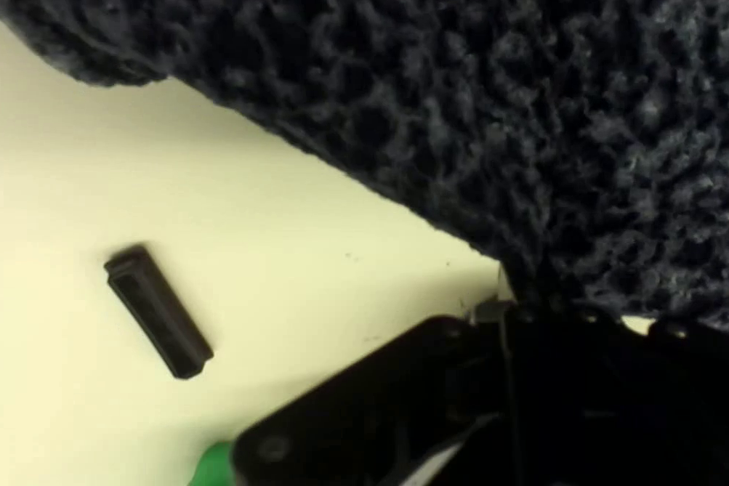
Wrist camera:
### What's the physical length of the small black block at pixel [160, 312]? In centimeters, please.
7.1 centimeters

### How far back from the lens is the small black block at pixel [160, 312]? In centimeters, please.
25.7 centimeters

